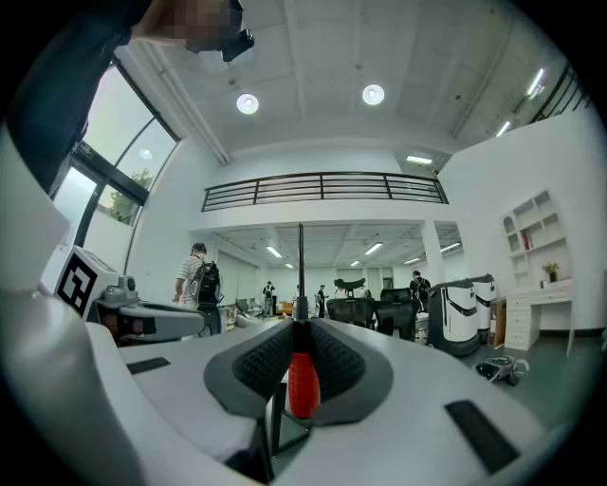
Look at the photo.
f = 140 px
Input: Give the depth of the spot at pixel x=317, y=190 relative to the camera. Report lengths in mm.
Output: Looks like 2968 millimetres.
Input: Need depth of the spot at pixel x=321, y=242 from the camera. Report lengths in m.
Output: The camera is 4.189 metres from the spot at pixel x=321, y=242.
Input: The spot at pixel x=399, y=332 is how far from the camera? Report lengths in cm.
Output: It's 130.1 centimetres away.
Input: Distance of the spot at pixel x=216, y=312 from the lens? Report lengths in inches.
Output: Maybe 54.7 inches.
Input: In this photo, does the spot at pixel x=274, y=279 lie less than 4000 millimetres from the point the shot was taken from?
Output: no
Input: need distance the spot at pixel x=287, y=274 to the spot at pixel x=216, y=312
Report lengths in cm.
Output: Approximately 519.7 centimetres.
